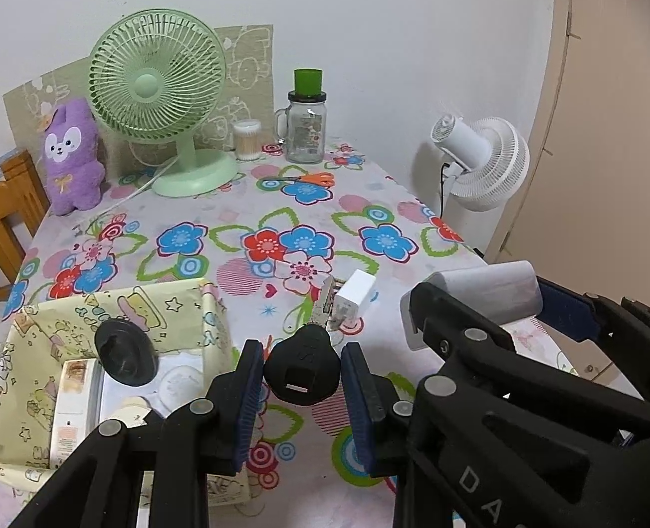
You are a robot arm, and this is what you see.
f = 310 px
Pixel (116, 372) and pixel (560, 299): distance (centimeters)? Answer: 31
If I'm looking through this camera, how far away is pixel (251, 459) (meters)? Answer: 0.21
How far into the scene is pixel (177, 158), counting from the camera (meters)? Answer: 0.49
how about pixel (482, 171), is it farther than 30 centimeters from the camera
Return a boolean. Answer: true
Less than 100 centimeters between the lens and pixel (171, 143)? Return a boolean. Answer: true
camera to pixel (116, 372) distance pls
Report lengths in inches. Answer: 8
